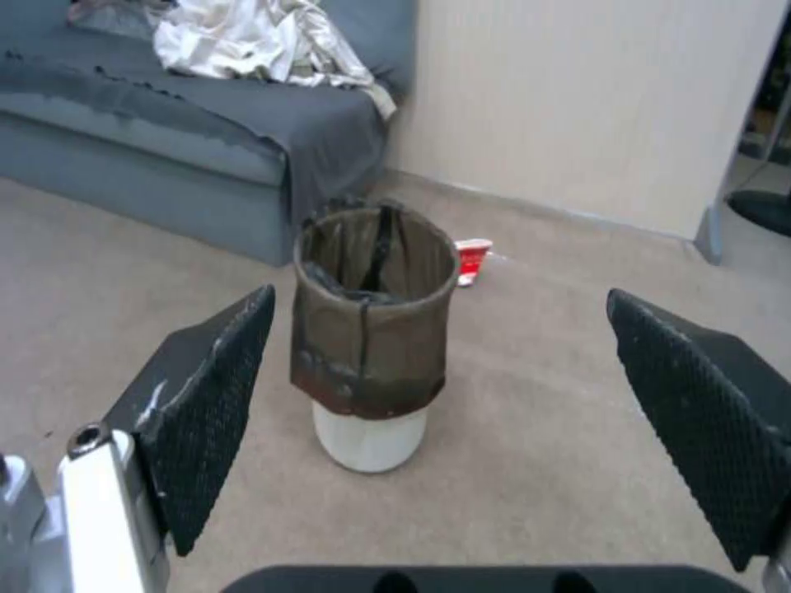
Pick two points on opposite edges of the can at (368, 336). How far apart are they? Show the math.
Physical size ≈ 21.1 cm
Edges: (292, 334), (445, 339)
Size in pixels = √((445 - 292)² + (339 - 334)²) = 153 px
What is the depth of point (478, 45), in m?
1.397
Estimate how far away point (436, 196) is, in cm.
149.1
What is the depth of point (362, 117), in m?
1.213
